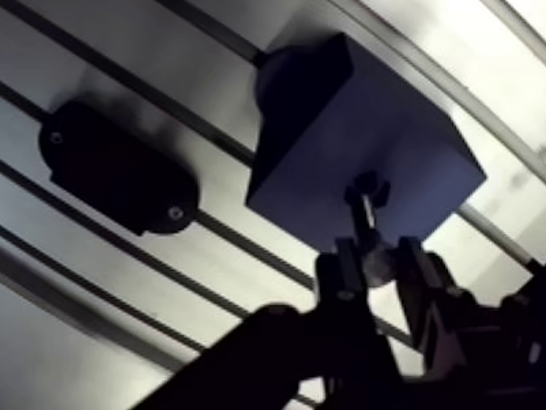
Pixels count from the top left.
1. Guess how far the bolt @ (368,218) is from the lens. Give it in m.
Its depth is about 0.195 meters.
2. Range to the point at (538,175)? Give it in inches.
I'd estimate 11.3 inches.
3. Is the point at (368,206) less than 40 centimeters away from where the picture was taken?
Yes.
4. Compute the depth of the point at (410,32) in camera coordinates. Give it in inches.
9.7 inches or so.
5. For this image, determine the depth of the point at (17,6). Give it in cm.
Depth: 25.3 centimeters.
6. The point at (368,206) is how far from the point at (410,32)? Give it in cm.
10.2 centimeters
